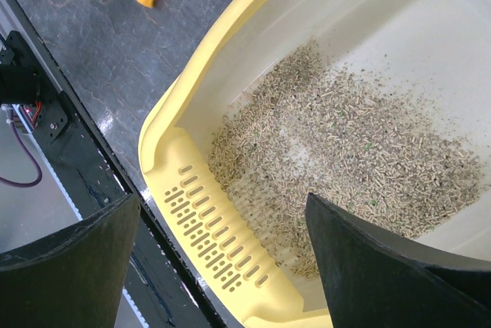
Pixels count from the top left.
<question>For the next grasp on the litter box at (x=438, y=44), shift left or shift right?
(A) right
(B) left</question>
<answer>(A) right</answer>
